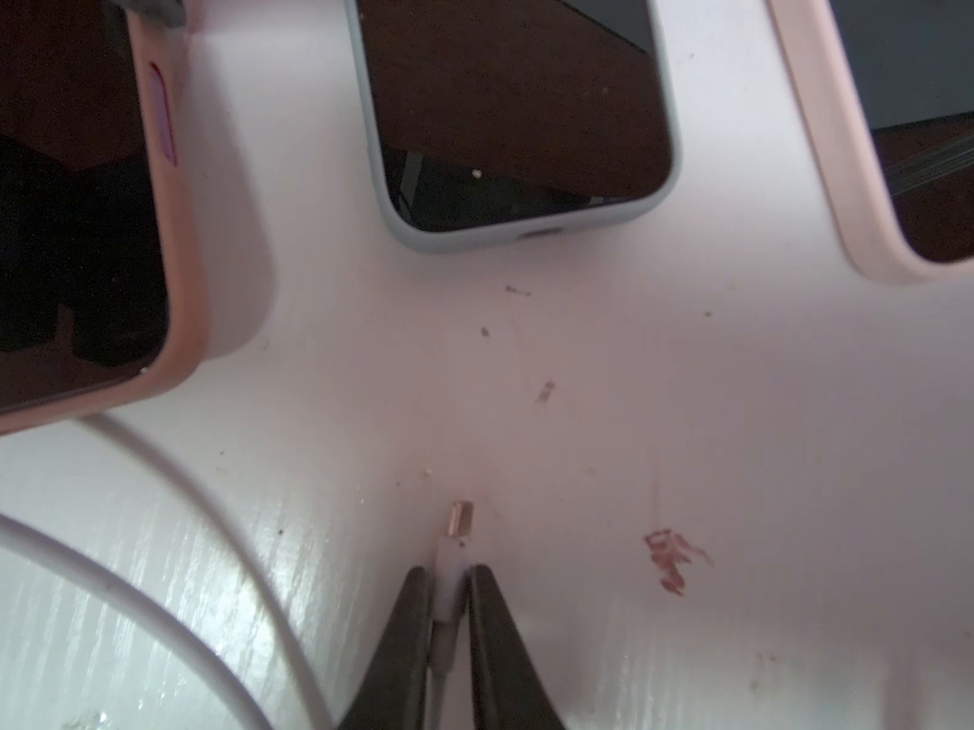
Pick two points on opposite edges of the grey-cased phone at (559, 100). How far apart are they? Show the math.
Actual size: about 7.1 cm
Edge pixels: (366, 131), (666, 84)
Size in pixels = sqrt((666 - 366)^2 + (131 - 84)^2) = 304 px
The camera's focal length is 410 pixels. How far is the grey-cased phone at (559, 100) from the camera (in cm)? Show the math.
Distance = focal length * actual size / size in pixels = 410 * 7.1 / 304 = 9.6 cm
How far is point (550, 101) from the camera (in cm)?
9.4
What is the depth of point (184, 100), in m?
0.095
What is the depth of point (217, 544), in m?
0.092
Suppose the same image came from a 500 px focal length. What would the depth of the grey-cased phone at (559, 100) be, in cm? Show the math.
Distance = focal length * actual size / size in pixels = 500 * 7.1 / 304 = 11.7 cm
